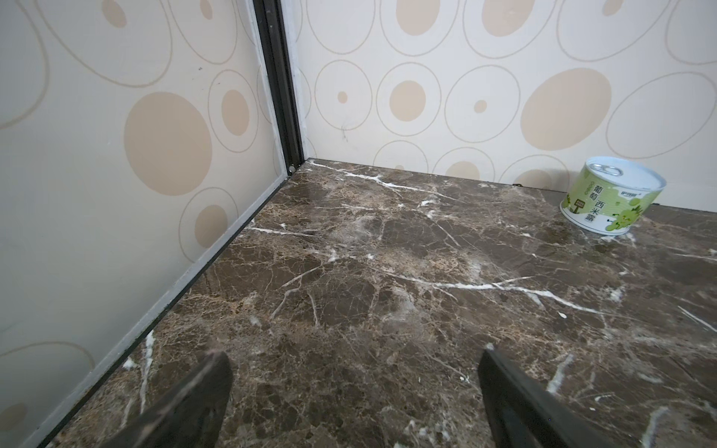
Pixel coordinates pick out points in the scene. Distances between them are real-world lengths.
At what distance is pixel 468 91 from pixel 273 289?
0.38 metres

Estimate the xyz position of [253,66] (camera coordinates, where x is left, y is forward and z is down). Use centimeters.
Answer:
(16.1, 39.2, -22.9)

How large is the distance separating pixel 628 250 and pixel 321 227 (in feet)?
1.19

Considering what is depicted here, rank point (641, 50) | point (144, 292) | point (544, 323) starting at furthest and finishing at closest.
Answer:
point (641, 50)
point (144, 292)
point (544, 323)

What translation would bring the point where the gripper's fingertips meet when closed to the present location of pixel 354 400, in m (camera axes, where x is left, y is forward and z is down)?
(0.000, 0.090, 0.071)

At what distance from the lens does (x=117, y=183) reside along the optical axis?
240 mm

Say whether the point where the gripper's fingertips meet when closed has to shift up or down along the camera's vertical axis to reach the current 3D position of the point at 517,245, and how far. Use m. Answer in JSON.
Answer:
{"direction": "up", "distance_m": 0.026}

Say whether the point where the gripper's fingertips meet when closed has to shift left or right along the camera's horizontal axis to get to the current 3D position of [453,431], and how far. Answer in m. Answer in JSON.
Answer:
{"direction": "right", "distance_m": 0.067}

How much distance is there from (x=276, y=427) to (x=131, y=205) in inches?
9.56

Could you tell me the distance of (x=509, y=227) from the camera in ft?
1.06

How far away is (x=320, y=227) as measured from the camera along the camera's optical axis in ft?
1.08

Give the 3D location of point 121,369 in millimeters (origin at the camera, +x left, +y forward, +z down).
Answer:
(190, 202, 110)

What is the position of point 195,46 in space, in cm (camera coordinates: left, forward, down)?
(18.9, 29.6, -19.5)

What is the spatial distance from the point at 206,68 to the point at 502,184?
443 mm

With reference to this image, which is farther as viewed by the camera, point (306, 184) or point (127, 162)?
point (306, 184)

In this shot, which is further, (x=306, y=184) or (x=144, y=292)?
(x=306, y=184)

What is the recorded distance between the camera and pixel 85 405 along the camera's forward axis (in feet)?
0.60

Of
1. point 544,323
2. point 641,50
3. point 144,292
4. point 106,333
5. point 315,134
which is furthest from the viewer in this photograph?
point 315,134

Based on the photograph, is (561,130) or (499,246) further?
(561,130)

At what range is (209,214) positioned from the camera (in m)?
0.35

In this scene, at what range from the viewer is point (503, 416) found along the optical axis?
0.08m

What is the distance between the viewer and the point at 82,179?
0.707ft

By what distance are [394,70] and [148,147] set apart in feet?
1.11

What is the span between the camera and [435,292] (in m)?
0.25

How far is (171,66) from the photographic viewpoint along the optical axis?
0.893 ft

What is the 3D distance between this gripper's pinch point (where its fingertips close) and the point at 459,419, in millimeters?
133

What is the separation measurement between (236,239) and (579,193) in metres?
0.43
